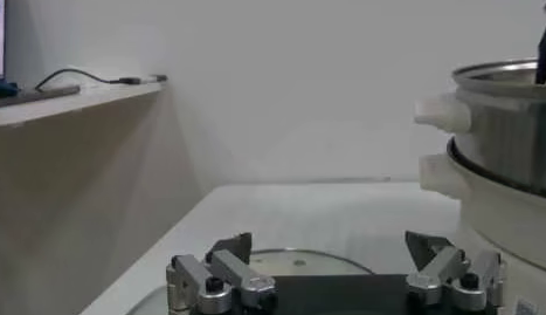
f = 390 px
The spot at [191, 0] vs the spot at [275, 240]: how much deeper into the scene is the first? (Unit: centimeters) 16.6
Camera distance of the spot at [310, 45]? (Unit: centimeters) 66.2
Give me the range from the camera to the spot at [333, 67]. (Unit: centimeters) 66.3
